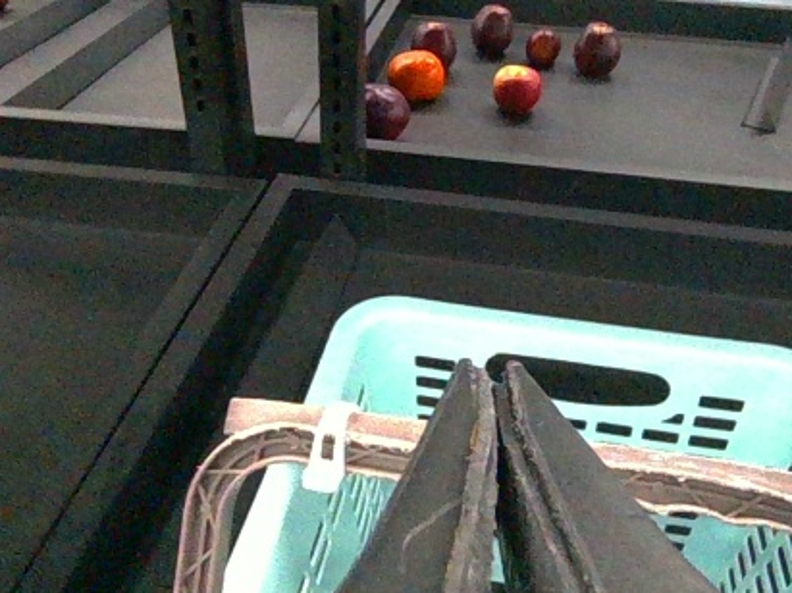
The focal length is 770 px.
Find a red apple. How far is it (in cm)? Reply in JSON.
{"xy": [519, 85], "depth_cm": 125.8}
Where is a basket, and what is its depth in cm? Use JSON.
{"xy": [746, 403], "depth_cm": 44.3}
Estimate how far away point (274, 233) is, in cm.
78.0
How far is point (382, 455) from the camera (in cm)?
23.4
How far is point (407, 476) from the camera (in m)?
0.07
